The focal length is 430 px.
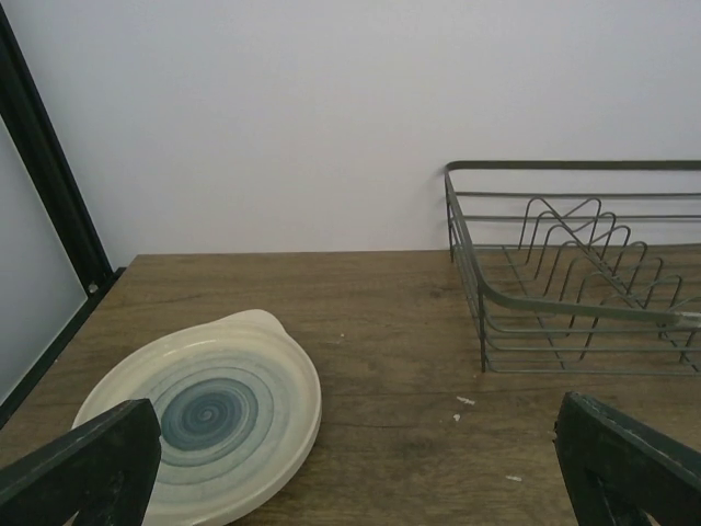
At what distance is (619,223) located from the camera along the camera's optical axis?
0.523 meters

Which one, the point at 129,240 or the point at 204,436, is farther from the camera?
the point at 129,240

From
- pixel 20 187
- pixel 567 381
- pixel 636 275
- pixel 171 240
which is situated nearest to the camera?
pixel 567 381

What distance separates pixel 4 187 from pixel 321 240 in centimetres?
34.1

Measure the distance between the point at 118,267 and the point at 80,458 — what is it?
57.8 centimetres

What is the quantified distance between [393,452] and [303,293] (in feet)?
0.706

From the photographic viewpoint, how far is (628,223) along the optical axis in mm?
524

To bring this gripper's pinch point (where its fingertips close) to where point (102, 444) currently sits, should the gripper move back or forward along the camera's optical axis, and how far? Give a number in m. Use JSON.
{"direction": "back", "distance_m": 0.020}

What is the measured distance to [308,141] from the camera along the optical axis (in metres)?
0.472

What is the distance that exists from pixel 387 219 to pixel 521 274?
0.172m

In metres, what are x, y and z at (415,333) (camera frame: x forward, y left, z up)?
(0.426, -0.060, -0.066)

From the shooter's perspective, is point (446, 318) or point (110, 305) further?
point (110, 305)

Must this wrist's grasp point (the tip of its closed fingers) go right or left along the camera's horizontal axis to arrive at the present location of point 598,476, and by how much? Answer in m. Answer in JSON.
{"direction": "right", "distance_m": 0.045}

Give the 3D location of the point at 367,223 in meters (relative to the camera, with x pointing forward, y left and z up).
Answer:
(0.529, -0.015, 0.054)

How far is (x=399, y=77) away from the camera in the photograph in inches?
17.02

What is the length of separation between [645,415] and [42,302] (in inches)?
24.37

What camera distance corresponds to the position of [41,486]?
6.1cm

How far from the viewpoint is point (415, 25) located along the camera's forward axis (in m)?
0.405

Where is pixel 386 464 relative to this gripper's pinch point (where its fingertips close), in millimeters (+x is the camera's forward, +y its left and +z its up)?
(219, -22, -110)

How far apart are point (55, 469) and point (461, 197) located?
1.604 ft

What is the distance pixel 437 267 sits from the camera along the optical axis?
52.1 centimetres

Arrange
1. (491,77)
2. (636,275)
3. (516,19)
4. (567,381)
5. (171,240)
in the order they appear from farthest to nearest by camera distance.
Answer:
(171,240) > (636,275) > (491,77) > (516,19) > (567,381)

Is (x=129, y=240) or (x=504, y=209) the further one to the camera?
(x=129, y=240)

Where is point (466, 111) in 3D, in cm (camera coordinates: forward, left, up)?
(45.1, -11.7, 16.4)

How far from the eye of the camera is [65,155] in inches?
19.21

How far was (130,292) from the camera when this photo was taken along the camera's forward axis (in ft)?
1.630

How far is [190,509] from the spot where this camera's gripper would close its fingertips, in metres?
0.249
